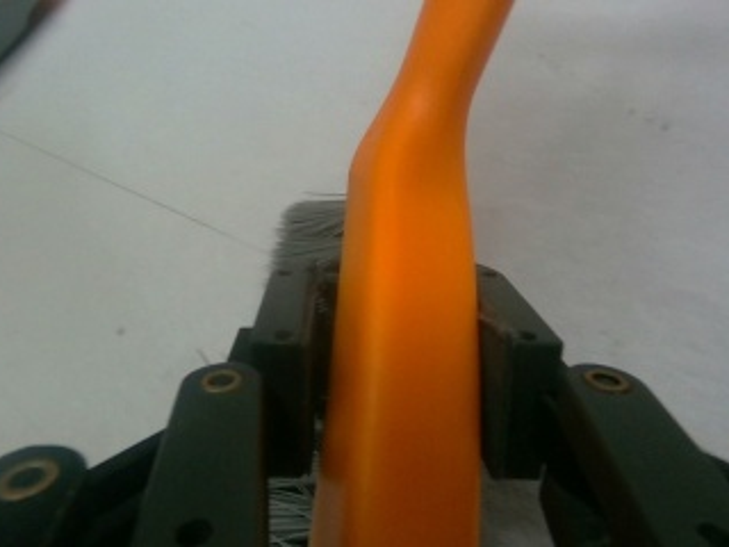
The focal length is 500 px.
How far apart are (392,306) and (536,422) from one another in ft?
0.092

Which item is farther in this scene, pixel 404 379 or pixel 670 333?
pixel 670 333

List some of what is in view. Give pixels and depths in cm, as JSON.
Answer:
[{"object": "grey bristles", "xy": [308, 219], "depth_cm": 15.7}]

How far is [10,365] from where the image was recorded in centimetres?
18.5

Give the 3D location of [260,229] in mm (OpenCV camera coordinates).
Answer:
(-35, -15, 163)

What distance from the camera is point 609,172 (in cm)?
12.8

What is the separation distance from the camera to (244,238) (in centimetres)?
16.5

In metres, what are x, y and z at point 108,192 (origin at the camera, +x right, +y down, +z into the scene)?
(-0.108, -0.034, 0.201)

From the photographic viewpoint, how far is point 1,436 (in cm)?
17.3

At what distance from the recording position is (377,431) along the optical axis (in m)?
0.074

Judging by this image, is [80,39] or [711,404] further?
[80,39]

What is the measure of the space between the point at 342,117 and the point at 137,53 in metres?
0.130

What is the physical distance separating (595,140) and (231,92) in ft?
0.444

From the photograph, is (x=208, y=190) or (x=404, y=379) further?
(x=208, y=190)

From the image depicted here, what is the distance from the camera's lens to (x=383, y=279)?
8.5 centimetres

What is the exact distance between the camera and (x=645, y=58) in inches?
5.36

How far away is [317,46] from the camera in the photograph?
0.186m
